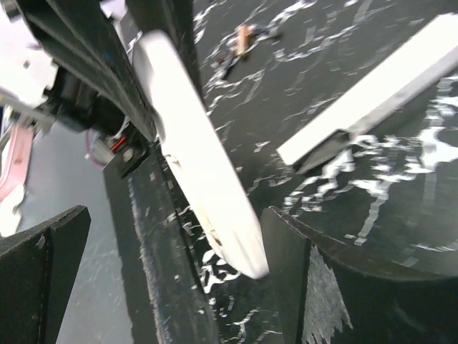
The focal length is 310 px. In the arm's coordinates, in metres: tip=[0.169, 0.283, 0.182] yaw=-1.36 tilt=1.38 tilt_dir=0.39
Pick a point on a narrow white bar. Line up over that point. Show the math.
Narrow white bar: pixel (444, 43)
Where the gripper would land: (315, 256)
Offset right in the picture ≈ 0.129 m
Offset up in the picture ≈ 0.124 m
Picture right, in the arm's axes = (cos(yaw), sin(yaw)) = (cos(-1.36), sin(-1.36)) = (0.209, -0.978)
Picture up, in the arm's axes = (-sin(yaw), cos(yaw)) = (0.978, 0.209)
Move = offset right × picture right + offset up × picture up = 0.129 × (0.209, -0.978) + 0.124 × (0.978, 0.209) = (0.148, -0.100) m
New position = tip + move = (0.169, 0.283) + (0.148, -0.100) = (0.317, 0.183) m
Distance to move = √(0.148² + (-0.100)²) = 0.179 m
Lined up already (within 0.02 m)? 0.179 ≥ 0.02, so no
